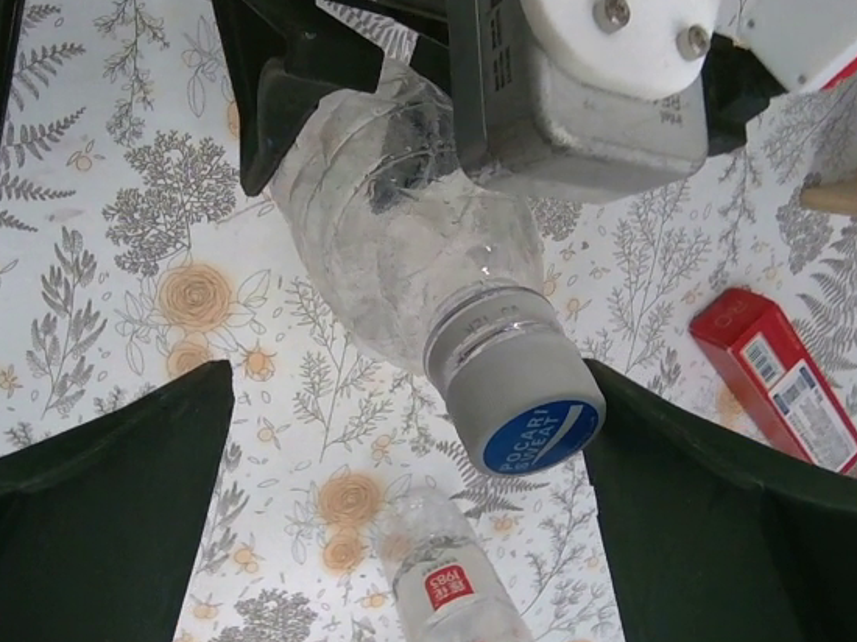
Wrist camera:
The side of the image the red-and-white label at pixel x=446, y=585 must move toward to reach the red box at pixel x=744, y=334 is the right.
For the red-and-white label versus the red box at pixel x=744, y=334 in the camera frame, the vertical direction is down.
